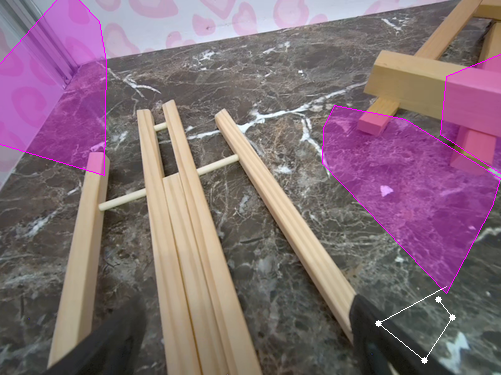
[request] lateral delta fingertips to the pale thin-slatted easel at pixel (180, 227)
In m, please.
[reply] Left by 0.049m
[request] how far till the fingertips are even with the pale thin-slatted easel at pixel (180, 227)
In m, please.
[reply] About 0.064m
